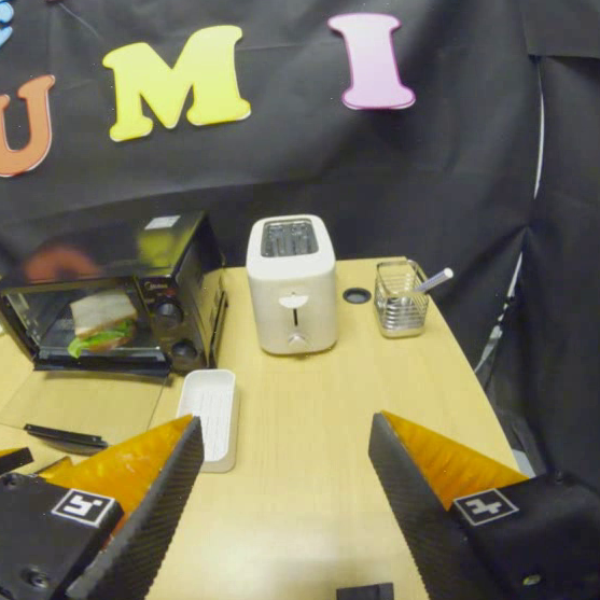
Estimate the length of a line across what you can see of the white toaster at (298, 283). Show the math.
Physical size ≈ 11.6 cm
Opposite edges: (249, 286), (335, 282)
Size in the image = √((335 - 249)² + (286 - 282)²) = 86 px
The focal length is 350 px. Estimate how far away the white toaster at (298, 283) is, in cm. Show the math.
Depth = focal length · physical size / size in the image = 350 · 11.6 / 86 = 47.2 cm
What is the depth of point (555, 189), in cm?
60.2
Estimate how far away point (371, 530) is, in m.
0.265
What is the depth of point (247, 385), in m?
0.485
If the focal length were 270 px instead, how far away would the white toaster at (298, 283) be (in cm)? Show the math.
Depth = focal length · physical size / size in the image = 270 · 11.6 / 86 = 36.4 cm
